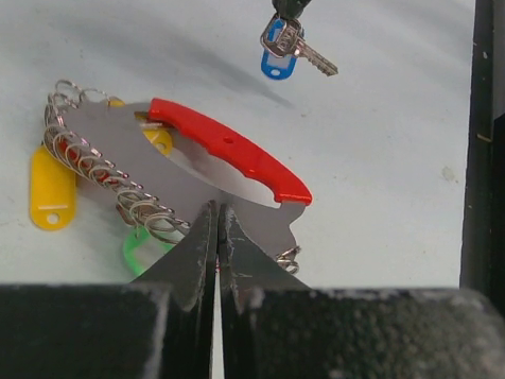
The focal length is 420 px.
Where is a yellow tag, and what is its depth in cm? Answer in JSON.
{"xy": [52, 181], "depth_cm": 22.0}
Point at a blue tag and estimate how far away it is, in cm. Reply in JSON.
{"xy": [276, 69], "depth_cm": 27.3}
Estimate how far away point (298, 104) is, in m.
0.303
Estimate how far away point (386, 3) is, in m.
0.405
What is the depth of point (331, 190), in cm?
27.3
